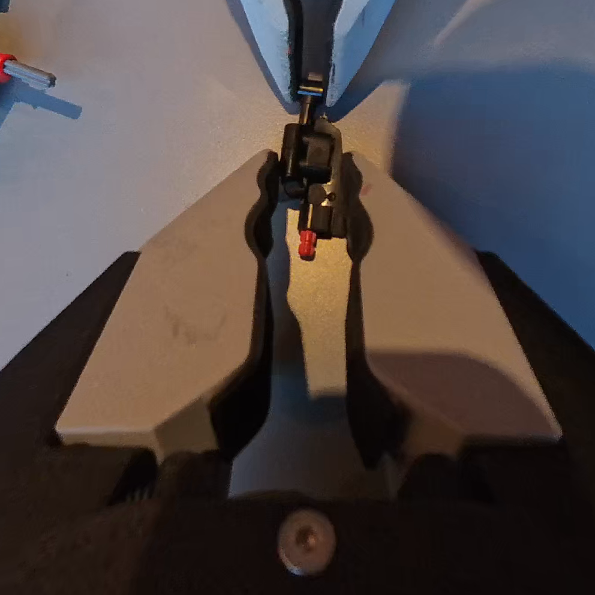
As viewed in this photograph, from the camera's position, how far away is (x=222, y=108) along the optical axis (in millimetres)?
152

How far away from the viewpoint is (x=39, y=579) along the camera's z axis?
0.054 meters

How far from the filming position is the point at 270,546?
0.056m

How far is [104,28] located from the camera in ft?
0.511

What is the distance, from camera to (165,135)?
0.153 metres

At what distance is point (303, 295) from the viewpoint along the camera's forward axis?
14.9 cm

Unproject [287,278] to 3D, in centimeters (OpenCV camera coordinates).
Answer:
(-0.3, -0.8, 14.9)

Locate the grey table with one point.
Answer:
(111, 252)

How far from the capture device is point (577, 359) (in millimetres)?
76

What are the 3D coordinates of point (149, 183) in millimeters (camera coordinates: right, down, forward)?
(-47, -39, 153)

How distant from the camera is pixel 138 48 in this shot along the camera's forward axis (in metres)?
0.155

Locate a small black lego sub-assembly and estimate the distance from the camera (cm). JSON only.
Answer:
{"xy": [313, 155], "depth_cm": 14.1}
